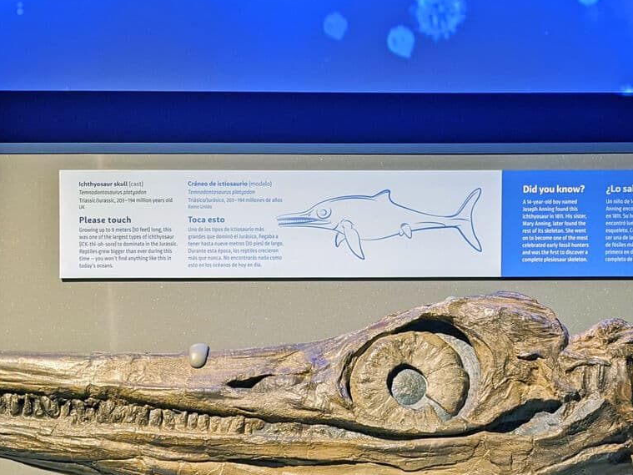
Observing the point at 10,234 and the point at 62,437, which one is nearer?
the point at 62,437

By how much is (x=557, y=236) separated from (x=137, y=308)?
1.59m

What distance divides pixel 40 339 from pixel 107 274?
362 millimetres

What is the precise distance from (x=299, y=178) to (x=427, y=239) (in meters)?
0.52

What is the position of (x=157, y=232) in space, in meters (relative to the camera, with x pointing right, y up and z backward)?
(-0.58, 0.02, -3.34)

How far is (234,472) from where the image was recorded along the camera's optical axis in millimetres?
2645

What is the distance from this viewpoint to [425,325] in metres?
2.72

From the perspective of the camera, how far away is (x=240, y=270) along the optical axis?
10.9 ft

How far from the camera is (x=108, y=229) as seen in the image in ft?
11.0

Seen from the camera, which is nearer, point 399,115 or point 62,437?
point 62,437

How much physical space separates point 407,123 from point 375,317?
2.42ft

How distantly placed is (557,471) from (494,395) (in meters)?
0.28

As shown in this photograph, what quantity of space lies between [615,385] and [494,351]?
1.24 feet

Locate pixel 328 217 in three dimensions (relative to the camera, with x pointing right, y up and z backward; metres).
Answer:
(0.05, 0.07, -3.29)

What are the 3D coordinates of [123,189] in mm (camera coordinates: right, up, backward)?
(-699, 174, -3365)

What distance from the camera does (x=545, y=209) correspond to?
10.5 ft

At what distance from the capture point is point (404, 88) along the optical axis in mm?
3309

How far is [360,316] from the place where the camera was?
10.8 ft

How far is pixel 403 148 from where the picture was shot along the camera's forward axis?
3310 millimetres

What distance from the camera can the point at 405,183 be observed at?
3273 millimetres
